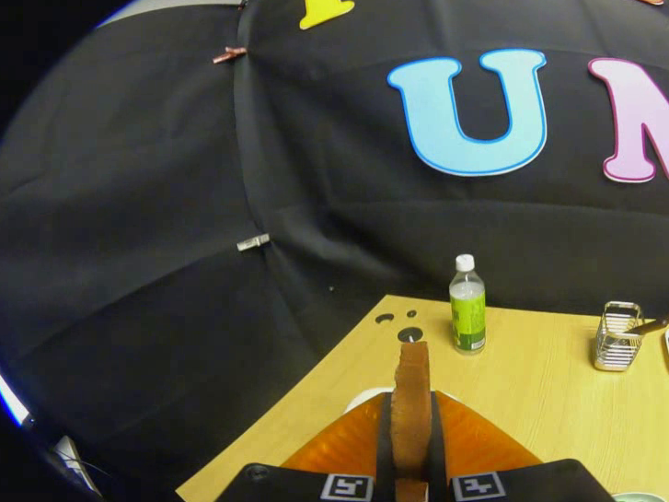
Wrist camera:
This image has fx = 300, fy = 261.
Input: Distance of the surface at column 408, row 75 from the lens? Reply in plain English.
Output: Roughly 51.9cm.
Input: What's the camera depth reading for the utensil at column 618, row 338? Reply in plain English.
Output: It's 28.7cm away.
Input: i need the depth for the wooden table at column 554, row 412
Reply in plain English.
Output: Estimated at 28.8cm.
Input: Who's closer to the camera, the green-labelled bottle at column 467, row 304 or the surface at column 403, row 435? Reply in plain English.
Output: The surface at column 403, row 435, it seems.
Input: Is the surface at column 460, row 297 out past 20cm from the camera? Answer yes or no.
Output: Yes.
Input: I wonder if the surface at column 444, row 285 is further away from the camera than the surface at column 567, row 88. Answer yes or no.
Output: Yes.
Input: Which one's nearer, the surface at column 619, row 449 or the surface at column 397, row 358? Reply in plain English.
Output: The surface at column 619, row 449 is closer to the camera.
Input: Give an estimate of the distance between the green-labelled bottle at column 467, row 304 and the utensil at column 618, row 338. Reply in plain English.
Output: Close to 26.9cm.
